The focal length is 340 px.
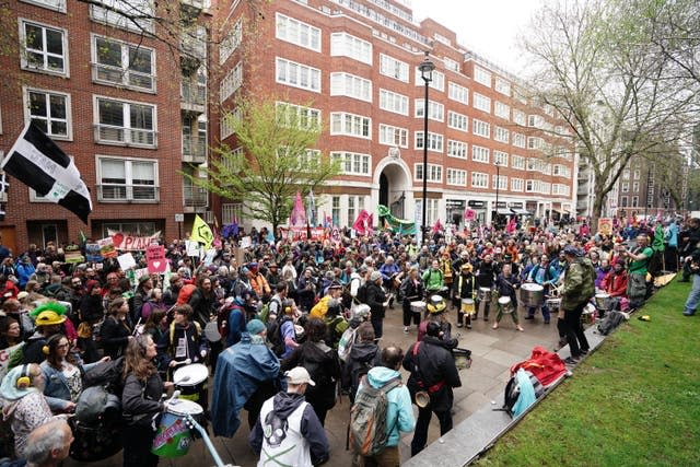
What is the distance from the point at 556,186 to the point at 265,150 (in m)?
53.6

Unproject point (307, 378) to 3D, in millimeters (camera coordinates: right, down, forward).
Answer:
(-387, 1336, 3111)

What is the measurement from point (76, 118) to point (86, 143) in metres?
1.37

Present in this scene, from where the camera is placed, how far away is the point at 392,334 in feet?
28.3

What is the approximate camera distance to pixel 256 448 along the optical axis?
3484 mm

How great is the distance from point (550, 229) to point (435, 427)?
26.4 metres

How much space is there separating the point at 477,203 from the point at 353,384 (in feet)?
137

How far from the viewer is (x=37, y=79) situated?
17.1 metres

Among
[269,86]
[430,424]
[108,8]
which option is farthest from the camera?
[269,86]

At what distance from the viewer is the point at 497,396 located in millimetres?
5273

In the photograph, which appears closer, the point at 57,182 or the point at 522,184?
the point at 57,182

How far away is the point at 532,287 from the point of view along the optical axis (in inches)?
340

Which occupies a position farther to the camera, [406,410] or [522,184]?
[522,184]

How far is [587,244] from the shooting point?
50.5ft

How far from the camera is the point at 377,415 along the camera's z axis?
323 cm

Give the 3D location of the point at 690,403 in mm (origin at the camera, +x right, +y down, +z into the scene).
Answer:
(4698, 2338, 4672)

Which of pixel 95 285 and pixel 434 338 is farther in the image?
pixel 95 285

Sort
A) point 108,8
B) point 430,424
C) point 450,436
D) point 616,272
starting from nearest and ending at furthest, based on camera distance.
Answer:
point 450,436 < point 430,424 < point 108,8 < point 616,272

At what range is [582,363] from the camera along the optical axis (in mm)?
5859

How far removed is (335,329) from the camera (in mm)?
5527

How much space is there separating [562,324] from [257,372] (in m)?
5.53

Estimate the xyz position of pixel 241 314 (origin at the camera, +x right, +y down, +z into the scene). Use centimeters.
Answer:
(-182, 135, 565)

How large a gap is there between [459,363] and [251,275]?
212 inches
